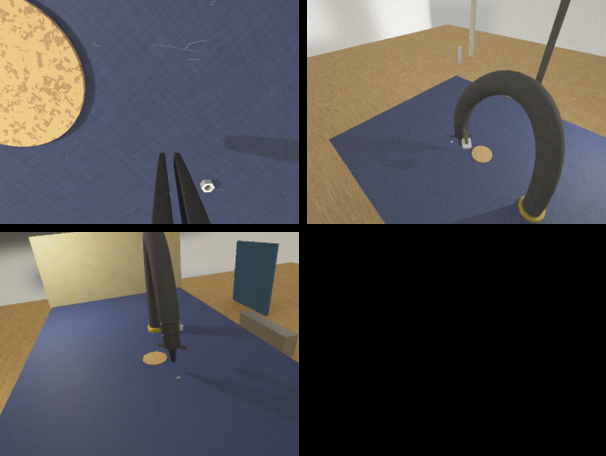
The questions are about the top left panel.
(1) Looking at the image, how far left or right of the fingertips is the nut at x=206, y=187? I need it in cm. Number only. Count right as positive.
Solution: +3.8
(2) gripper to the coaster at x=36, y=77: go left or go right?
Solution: left
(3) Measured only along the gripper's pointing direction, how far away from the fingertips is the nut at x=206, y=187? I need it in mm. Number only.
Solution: 27
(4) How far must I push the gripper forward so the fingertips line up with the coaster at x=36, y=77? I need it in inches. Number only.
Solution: 1.0
